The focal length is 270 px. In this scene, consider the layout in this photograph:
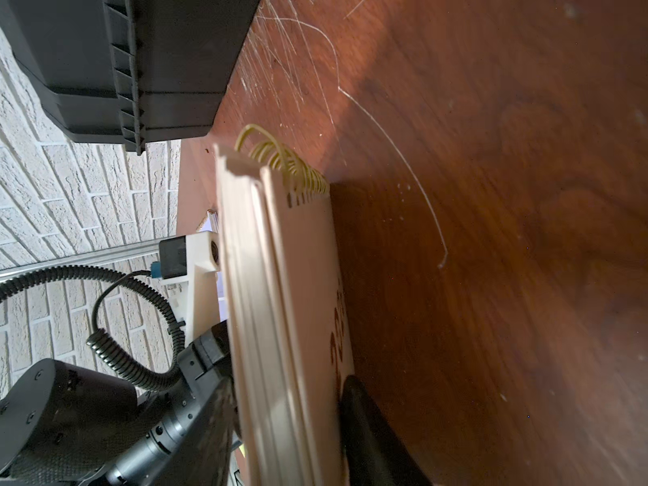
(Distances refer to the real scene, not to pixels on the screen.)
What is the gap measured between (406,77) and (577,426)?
14.4 cm

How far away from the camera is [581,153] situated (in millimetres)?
94

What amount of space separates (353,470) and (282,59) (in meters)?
0.229

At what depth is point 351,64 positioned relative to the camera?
154mm

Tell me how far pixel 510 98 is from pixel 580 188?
0.036 meters

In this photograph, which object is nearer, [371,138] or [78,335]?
[371,138]

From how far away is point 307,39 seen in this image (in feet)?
0.581

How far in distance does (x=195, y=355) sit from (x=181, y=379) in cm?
2.5

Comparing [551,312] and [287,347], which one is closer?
[287,347]

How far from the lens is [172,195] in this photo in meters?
0.746

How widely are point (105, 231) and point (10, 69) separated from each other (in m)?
0.518

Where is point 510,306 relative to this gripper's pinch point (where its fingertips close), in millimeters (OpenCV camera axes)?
(84, -26, 24)

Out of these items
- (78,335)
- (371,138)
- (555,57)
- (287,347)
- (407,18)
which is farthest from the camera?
(78,335)

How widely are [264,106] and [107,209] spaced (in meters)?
0.707

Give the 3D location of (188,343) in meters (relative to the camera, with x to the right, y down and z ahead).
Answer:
(-0.099, 0.068, 0.188)

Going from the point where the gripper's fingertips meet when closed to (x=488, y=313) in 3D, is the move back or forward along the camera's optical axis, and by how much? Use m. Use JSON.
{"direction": "forward", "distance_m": 0.031}

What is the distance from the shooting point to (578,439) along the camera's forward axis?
111 millimetres

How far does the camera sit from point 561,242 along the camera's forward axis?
0.103 metres

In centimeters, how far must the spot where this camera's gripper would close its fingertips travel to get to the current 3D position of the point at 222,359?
9.6

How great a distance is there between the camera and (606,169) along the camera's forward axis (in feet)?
0.299

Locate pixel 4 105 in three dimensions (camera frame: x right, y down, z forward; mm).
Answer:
(-510, -205, 368)

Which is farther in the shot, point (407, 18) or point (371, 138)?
point (371, 138)

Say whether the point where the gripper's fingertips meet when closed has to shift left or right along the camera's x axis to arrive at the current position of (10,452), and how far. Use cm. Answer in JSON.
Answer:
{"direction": "left", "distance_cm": 15.3}

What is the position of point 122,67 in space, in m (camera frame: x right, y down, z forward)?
(-0.165, -0.134, 0.201)

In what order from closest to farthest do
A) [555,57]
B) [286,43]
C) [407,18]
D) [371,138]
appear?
[555,57] → [407,18] → [371,138] → [286,43]

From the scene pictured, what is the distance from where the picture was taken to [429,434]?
0.164m

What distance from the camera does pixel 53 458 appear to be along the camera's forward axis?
13.3cm
